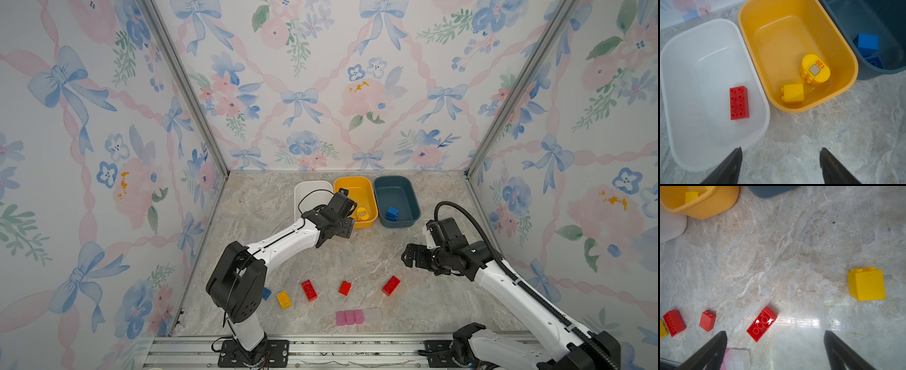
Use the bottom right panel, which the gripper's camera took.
Q1. Before approaching the yellow cube at (866,284), how far must I move horizontally and vertically to be lined up? No need to be exact.
A1. Shift it 13 cm to the right and 1 cm up.

Q2. Let me know the depth of the yellow cube at (866,284). No need to be exact.
A2. Close to 14 cm.

